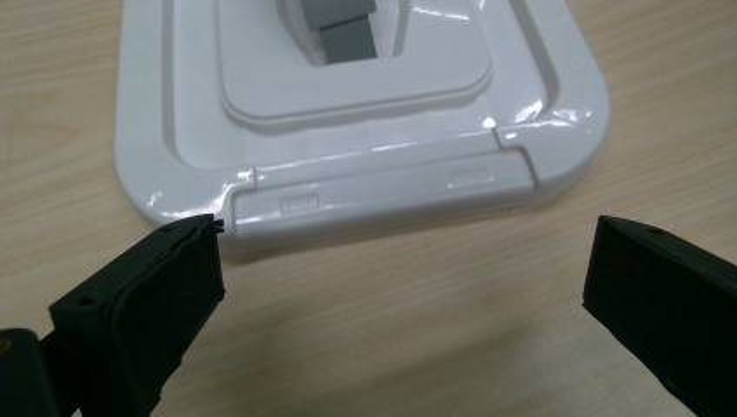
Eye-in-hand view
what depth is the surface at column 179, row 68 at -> approximately 140mm
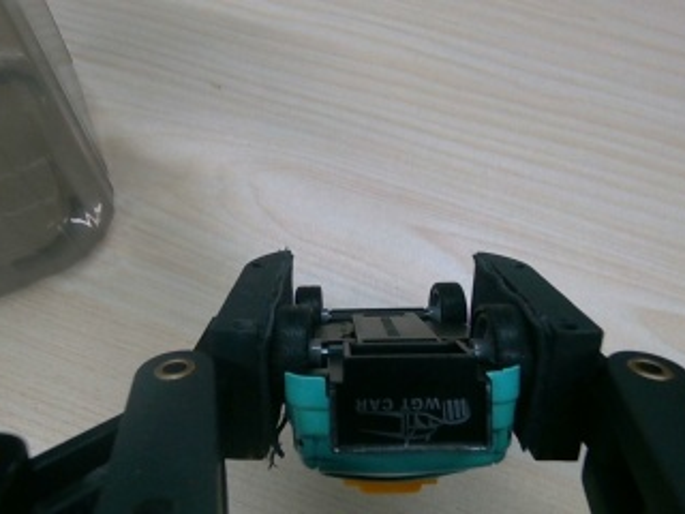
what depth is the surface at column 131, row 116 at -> approximately 203mm
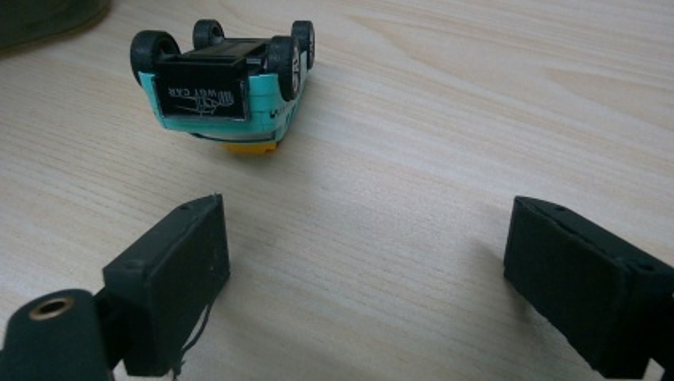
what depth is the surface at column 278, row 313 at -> approximately 96mm
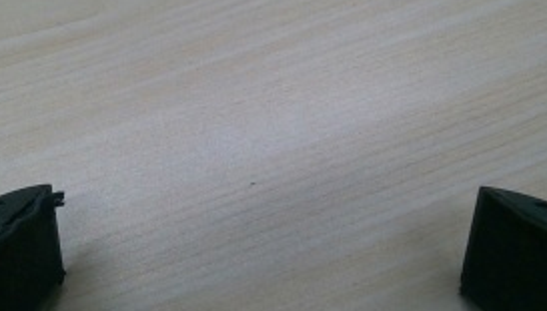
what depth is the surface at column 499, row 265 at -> approximately 79mm
